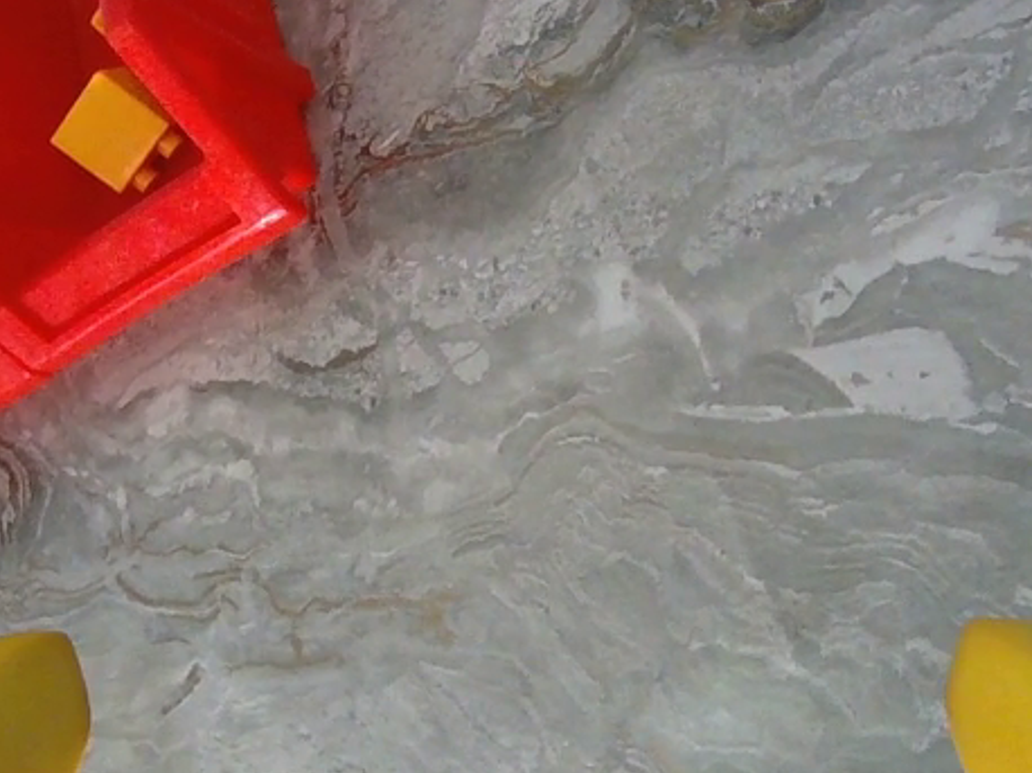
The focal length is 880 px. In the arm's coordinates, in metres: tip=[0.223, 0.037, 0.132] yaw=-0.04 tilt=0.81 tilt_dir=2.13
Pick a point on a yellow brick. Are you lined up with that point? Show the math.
Yellow brick: pixel (116, 129)
Spot straight below the gripper: (794, 583)
Gap right in the picture ≈ -0.208 m
Gap up in the picture ≈ 0.149 m
Picture right, in the arm's axes = (cos(yaw), sin(yaw)) = (cos(-0.04), sin(-0.04)) = (0.999, -0.040)
Picture up, in the arm's axes = (-sin(yaw), cos(yaw)) = (0.040, 0.999)
Move = gap right · picture right + gap up · picture up = -0.208 · (0.999, -0.040) + 0.149 · (0.040, 0.999) = (-0.202, 0.157) m
Target = tip + move = (0.223, 0.037) + (-0.202, 0.157) = (0.021, 0.194) m
Distance to move = √((-0.202)² + 0.157²) = 0.256 m
Lined up (within 0.02 m)? 0.256 ≥ 0.02, so no
